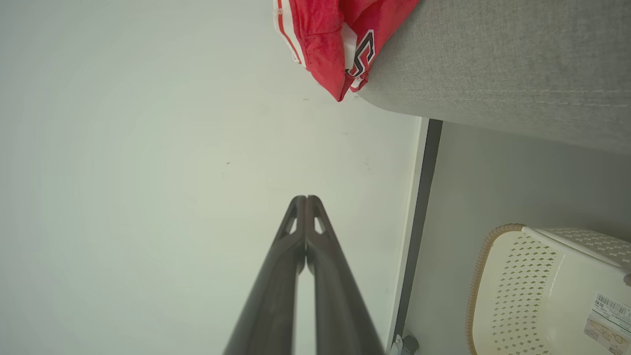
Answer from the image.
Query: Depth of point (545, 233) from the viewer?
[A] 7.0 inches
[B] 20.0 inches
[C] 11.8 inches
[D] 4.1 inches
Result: C
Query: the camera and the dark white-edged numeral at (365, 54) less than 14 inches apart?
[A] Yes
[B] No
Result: A
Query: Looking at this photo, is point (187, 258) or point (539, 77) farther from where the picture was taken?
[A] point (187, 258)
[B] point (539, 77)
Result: A
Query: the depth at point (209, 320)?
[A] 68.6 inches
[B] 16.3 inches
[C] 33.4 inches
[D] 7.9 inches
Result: C
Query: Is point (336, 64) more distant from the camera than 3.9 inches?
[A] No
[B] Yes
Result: B
